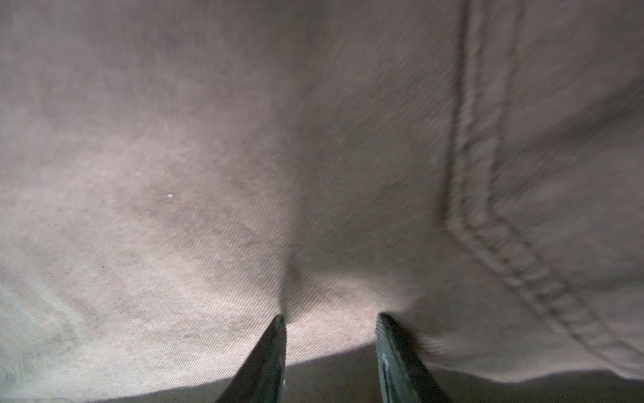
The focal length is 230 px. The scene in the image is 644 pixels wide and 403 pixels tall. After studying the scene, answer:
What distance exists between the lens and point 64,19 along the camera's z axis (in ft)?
0.24

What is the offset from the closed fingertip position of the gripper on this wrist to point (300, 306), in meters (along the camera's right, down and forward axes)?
(-0.012, -0.005, 0.007)

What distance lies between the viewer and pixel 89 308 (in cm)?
13.8

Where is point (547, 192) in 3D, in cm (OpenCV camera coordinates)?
(5.9, -0.1, 6.1)

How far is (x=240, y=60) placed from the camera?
0.218ft

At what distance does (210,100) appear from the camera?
2.87 inches

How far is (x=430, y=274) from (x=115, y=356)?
21.6cm

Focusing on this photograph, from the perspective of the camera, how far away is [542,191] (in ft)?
0.20

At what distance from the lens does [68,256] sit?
0.398 feet

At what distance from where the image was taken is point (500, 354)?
86 millimetres

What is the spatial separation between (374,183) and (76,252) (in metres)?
0.16

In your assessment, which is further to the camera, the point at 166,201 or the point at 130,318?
the point at 130,318

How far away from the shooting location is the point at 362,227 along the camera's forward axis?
7.9 centimetres

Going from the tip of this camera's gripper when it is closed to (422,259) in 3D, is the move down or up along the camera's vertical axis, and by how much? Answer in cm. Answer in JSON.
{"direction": "up", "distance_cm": 3.1}

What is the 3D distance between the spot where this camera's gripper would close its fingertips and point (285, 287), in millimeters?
24

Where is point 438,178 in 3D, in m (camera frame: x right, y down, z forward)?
(0.032, -0.006, 0.067)

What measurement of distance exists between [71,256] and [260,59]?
14.6cm

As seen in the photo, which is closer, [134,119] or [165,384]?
[134,119]

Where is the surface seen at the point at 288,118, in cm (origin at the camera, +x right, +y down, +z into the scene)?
(-1.3, -2.3, 7.0)

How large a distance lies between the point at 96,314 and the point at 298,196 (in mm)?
161

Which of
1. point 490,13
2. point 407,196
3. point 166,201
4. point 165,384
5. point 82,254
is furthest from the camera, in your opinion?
point 165,384

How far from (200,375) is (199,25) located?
0.18 m

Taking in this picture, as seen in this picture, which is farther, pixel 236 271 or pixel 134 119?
pixel 236 271

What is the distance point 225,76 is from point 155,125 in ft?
0.11

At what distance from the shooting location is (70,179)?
9.9cm

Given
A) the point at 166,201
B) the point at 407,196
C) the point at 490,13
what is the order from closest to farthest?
the point at 490,13 < the point at 407,196 < the point at 166,201

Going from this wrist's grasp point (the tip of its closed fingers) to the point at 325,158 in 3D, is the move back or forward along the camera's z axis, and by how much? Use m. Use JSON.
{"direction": "back", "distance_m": 0.022}
